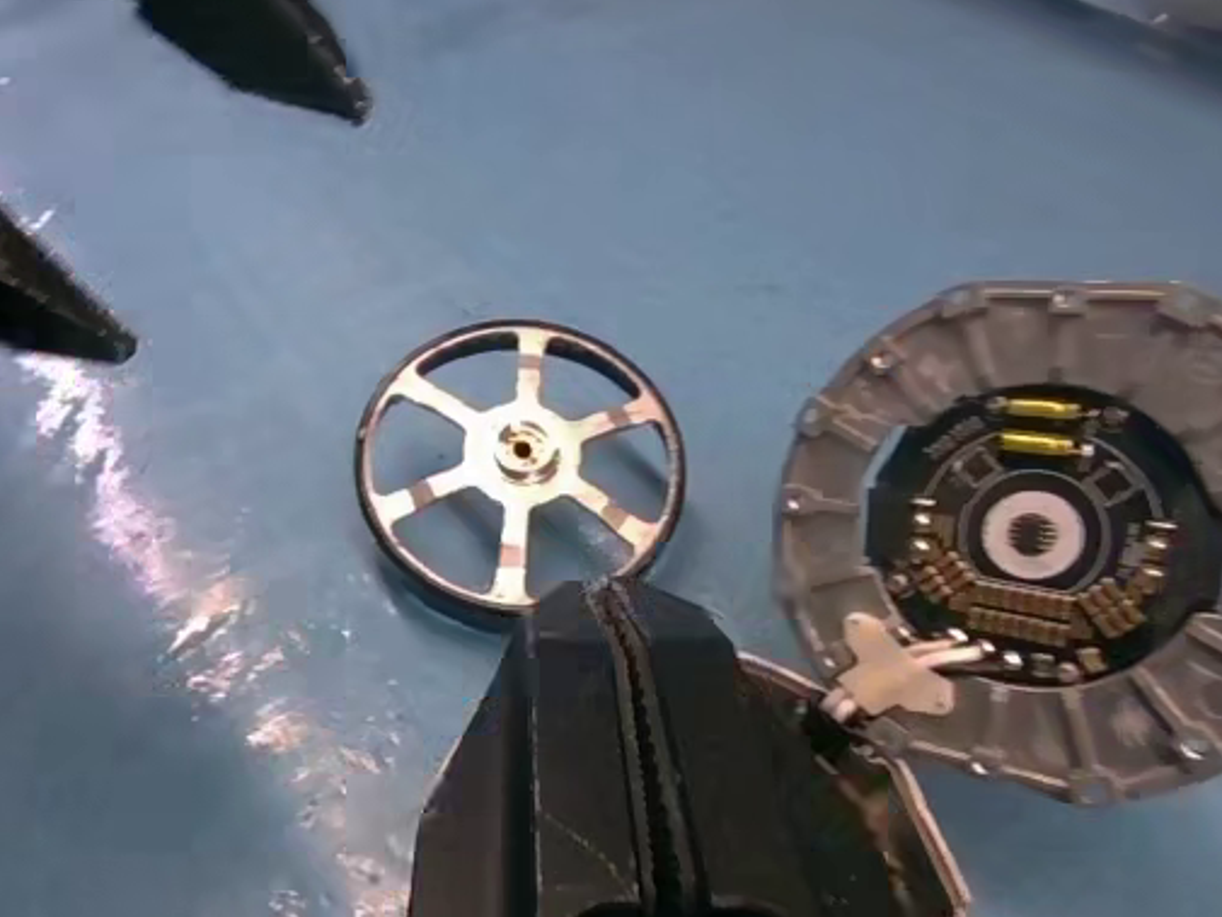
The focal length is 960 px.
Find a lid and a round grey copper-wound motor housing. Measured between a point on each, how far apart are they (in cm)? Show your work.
Lid: pixel (1024, 514), depth ≈ 17.7 cm
Round grey copper-wound motor housing: pixel (1174, 719), depth ≈ 15.9 cm
Gap across the image ≈ 3.7 cm
Depth gap = 17.7 − 15.9 = 1.8 cm
Straight-line distance = √(gap across the image² + depth gap²) = √(3.7² + 1.8²) = 4.1 cm
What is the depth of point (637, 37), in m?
0.43
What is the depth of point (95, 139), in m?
0.42
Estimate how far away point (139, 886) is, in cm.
20.1
